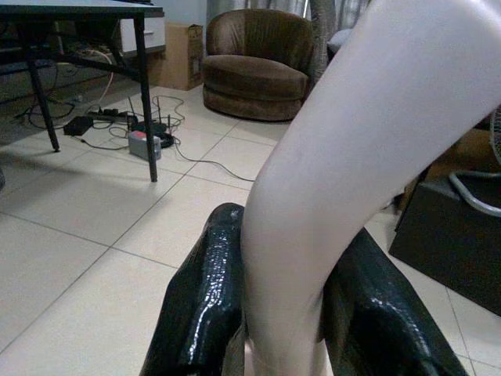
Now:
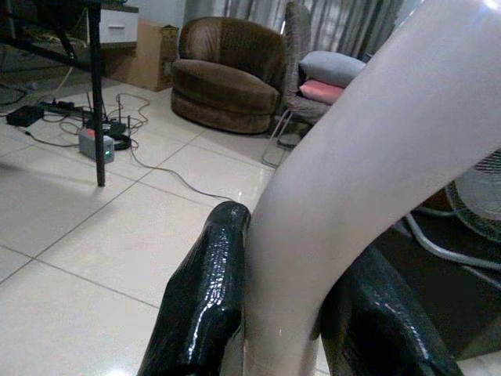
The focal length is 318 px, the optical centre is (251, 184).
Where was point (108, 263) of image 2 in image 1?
[173, 248]
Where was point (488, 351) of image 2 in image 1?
out of view
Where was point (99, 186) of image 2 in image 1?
[153, 181]
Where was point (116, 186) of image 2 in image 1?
[167, 180]
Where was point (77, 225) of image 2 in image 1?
[140, 217]
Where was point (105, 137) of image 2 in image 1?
[153, 136]
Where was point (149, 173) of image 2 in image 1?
[194, 166]
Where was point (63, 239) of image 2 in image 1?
[131, 229]
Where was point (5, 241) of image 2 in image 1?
[84, 235]
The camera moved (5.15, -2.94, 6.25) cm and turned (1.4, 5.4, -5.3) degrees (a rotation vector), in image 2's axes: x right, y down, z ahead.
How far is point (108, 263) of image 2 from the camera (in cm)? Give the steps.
Match in image 1: (173, 248)
Lens distortion: small
Without the rotation = (173, 248) rotated by (-1.4, -5.4, 5.3) degrees = (134, 249)
Disparity in x = 134 - 108 = 26 px
Pixels from centre = 134 - 251 = -117 px
Depth = (focal length * move right - pixels from centre * move ahead) / disparity = (318 * 5.15 - (-117) * 6.25) / 26 = (1637.7 - (-731.25)) / 26 = 2368.95 / 26 = 91.1 cm
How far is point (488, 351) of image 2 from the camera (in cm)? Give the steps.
Match in image 1: out of view, so can't triangulate
Depth by eye: about 91.3 cm
